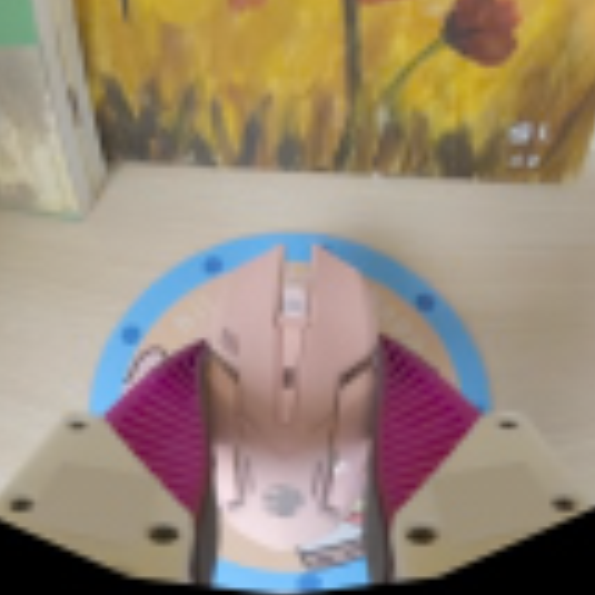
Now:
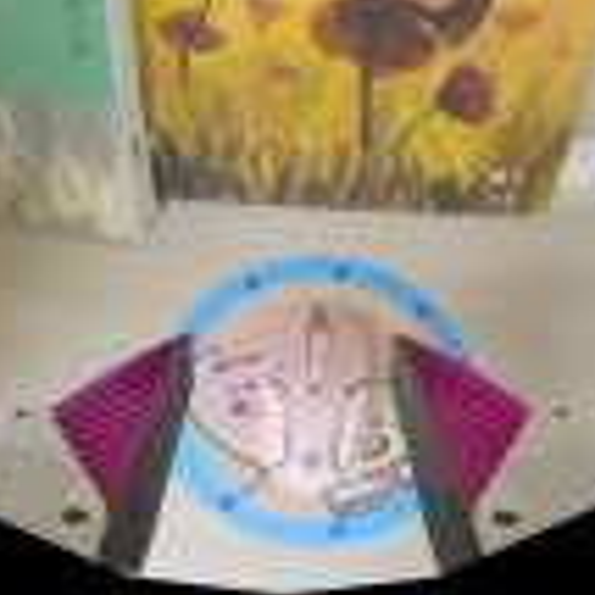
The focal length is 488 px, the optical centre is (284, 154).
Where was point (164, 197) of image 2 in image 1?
[113, 161]
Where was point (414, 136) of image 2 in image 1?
[414, 78]
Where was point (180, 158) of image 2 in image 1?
[128, 112]
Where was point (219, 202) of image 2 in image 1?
[176, 166]
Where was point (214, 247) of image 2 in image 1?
[169, 221]
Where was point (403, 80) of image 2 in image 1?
[398, 5]
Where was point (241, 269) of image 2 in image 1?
[200, 248]
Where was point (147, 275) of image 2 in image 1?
[89, 254]
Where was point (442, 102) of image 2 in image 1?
[448, 35]
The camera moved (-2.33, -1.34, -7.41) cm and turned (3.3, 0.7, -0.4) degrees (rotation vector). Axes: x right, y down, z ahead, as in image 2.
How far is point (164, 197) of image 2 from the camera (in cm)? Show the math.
Same point in image 1: (113, 161)
Lens distortion: too large to triangulate
Depth ≈ 41.5 cm
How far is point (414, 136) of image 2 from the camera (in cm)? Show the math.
Same point in image 1: (414, 78)
Lens distortion: small
Without the rotation = (414, 78) rotated by (-3.3, -0.7, 0.4) degrees = (407, 108)
Parallax in y = 108 - 136 = -28 px
Pixels from centre = 108 - 154 = -46 px
Depth = (focal length × move down - pixels from centre × move ahead) / parallax = (488 × (-1.34) - (-46) × (-7.41)) / (-28) = (-653.92 - 340.86) / (-28) = -994.78 / (-28) = 35.5 cm
